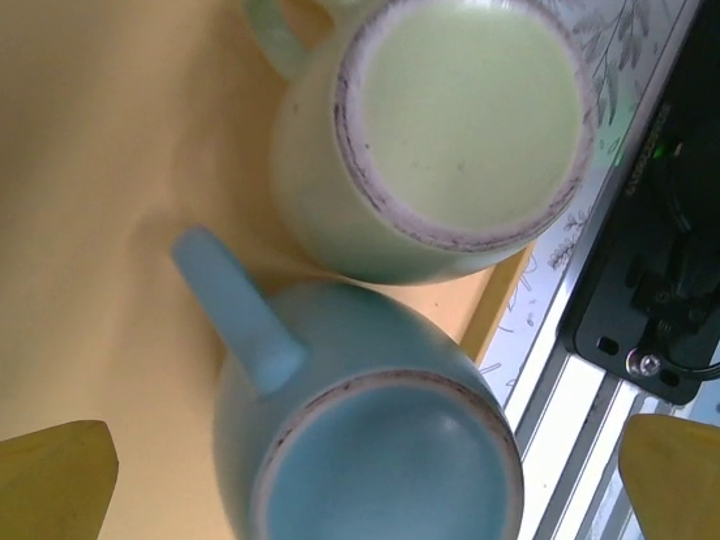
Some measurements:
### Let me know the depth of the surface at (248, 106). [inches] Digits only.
7.6

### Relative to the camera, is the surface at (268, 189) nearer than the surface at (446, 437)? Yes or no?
No.

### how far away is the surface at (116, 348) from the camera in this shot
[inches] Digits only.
7.4

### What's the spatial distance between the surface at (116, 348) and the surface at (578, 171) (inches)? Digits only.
6.5

